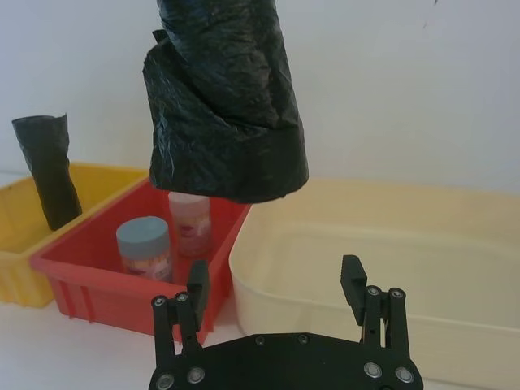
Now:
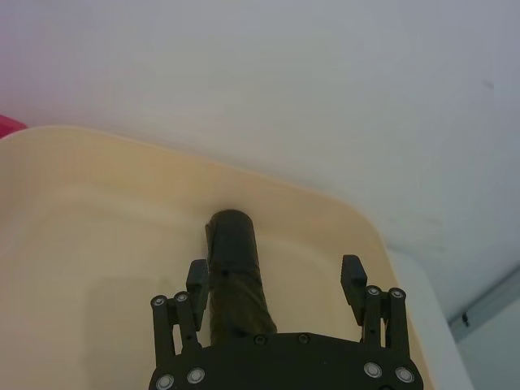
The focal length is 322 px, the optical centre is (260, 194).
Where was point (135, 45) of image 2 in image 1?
[317, 118]
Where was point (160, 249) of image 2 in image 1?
[364, 252]
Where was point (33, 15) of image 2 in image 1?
hidden
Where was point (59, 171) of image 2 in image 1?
[282, 209]
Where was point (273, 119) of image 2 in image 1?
[424, 145]
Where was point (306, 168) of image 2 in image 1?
[460, 179]
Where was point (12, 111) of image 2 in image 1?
hidden
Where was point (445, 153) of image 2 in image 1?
out of view
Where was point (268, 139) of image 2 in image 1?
[422, 161]
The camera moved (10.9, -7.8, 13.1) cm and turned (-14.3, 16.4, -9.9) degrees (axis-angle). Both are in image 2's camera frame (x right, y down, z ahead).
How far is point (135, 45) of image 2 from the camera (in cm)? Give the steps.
Same point in image 1: (317, 118)
Lens distortion: small
With the camera's turn undone = (317, 118) rotated by (14.3, -16.4, 9.9) degrees = (246, 32)
Shift in x = 246 - 135 = 111 px
Pixels from centre = 246 - 260 = -14 px
Depth = (focal length * move right - pixels from centre * move ahead) / shift = (322 * 10.9 - (-14) * 13.1) / 111 = (3509.8 - (-183.4)) / 111 = 3693.2 / 111 = 33.3 cm
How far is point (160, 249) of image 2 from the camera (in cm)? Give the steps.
Same point in image 1: (364, 252)
Lens distortion: small
With the camera's turn undone = (364, 252) rotated by (14.3, -16.4, 9.9) degrees = (264, 178)
Shift in x = 264 - 160 = 104 px
Pixels from centre = 264 - 260 = 4 px
Depth = (focal length * move right - pixels from centre * move ahead) / shift = (322 * 10.9 - 4 * 13.1) / 104 = (3509.8 - 52.4) / 104 = 3457.4 / 104 = 33.2 cm
